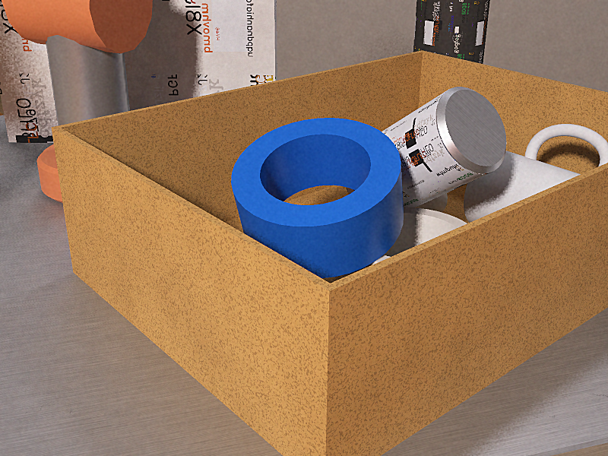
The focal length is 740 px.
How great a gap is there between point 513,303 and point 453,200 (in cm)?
27.5

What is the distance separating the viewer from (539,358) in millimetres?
484

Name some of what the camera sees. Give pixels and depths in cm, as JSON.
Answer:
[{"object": "can", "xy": [447, 144], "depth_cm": 50.3}]

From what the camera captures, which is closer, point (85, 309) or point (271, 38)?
point (85, 309)

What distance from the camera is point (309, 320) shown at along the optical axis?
34.5 cm

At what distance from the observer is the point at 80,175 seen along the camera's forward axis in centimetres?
51.6

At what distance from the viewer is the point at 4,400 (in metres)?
0.444

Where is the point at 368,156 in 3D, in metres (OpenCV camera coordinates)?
(0.044, -0.049, 0.507)

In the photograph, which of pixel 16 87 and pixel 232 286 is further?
pixel 16 87

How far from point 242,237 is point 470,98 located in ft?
0.764

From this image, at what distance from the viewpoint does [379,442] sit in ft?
1.305

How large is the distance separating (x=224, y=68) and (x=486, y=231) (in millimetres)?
497

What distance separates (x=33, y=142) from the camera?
2.822ft

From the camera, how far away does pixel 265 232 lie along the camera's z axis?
47.9 cm

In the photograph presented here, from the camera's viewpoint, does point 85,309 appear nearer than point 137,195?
No

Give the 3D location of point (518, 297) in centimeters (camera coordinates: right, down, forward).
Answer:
(13.0, 4.2, 44.5)

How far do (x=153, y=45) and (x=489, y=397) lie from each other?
54.7cm

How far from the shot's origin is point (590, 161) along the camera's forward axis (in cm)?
64.8
